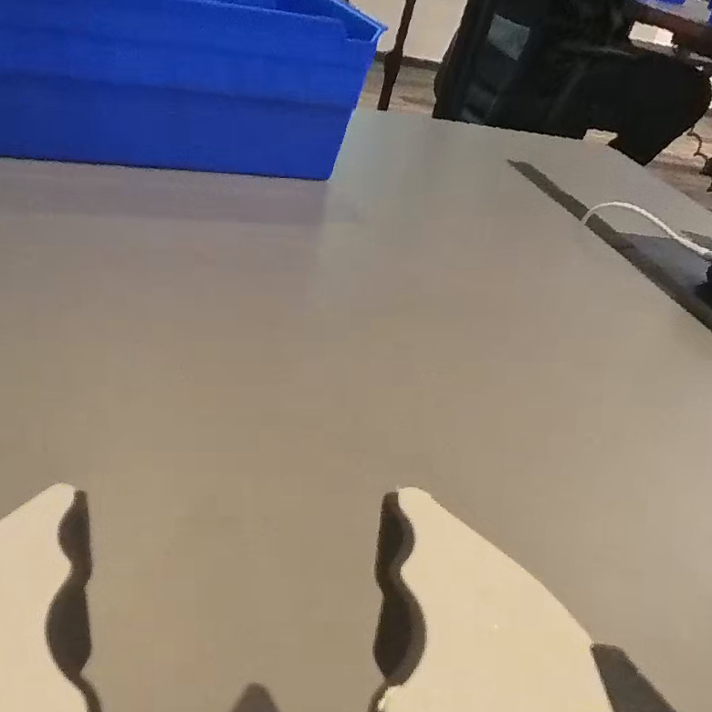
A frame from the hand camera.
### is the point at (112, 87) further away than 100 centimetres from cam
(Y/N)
N.

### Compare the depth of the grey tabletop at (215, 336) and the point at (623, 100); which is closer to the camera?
The grey tabletop at (215, 336).

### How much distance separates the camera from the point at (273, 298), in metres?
Approx. 0.427 metres.

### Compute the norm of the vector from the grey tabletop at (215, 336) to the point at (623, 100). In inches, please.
Approx. 97.7 inches.

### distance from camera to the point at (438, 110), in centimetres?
Approx. 150.0 centimetres.

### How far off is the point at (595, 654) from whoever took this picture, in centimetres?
Approx. 8.9 centimetres.

